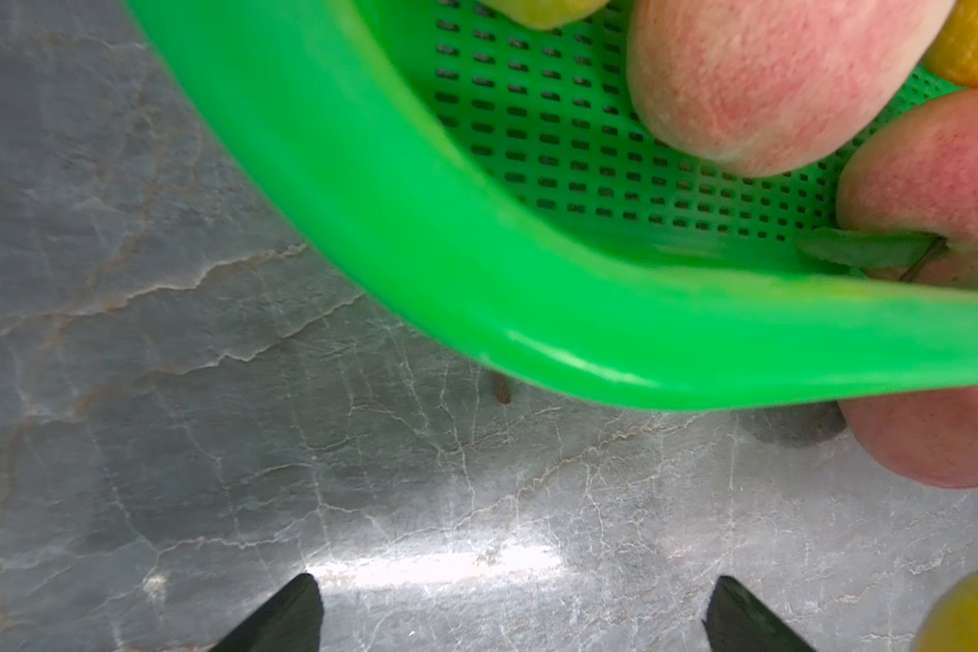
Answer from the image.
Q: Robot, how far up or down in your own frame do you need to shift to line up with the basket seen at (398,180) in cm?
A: 8.5 cm up.
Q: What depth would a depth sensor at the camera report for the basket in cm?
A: 3.7 cm.
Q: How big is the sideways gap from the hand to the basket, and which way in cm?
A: 1.0 cm left.
